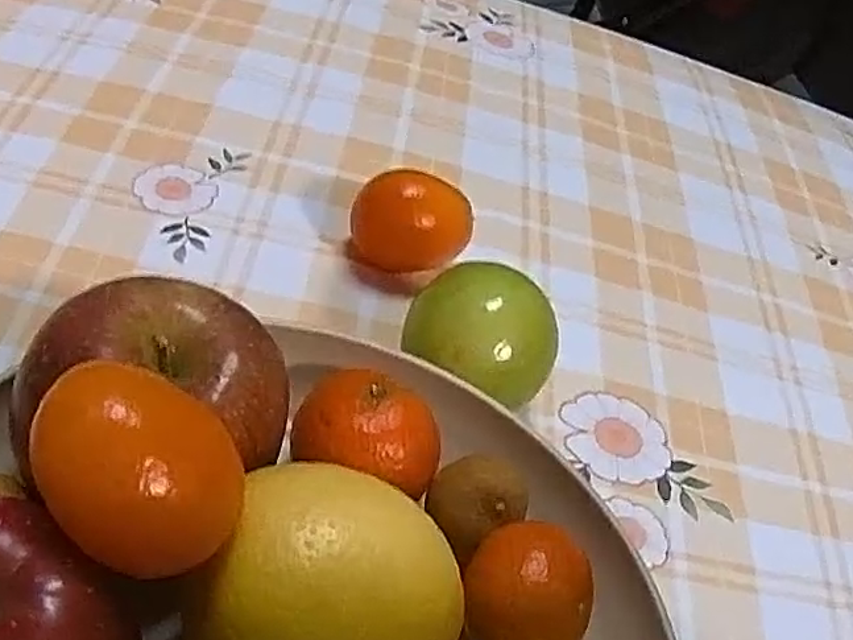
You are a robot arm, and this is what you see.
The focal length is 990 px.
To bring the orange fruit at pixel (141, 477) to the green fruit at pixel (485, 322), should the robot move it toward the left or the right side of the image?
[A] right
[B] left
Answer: A
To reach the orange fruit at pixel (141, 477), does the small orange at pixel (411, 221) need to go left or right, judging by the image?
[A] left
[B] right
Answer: A
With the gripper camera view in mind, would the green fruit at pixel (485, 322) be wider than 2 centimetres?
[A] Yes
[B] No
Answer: A
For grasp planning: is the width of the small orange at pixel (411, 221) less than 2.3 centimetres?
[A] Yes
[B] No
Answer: B
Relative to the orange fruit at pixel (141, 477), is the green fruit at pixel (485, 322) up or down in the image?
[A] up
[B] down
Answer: A
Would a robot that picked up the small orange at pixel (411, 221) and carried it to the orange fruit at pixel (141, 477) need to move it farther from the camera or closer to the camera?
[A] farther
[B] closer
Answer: B
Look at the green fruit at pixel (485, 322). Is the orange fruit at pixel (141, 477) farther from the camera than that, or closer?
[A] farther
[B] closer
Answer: B
